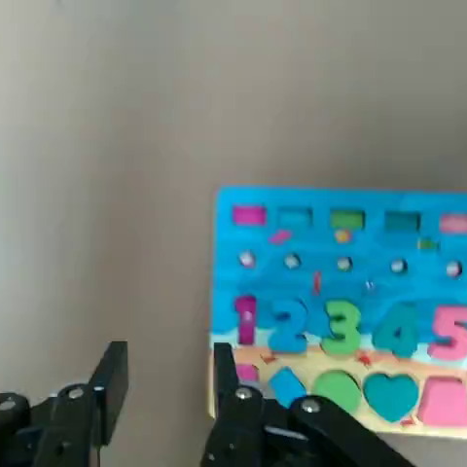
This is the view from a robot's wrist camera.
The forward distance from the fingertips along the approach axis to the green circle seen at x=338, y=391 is 11.6 centimeters.
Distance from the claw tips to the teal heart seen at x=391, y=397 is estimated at 20.7 centimeters.
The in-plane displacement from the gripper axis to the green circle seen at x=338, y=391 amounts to 11.5 centimeters right and 7.8 centimeters down.
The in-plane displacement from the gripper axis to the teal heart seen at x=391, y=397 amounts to 15.4 centimeters right and 8.1 centimeters down.
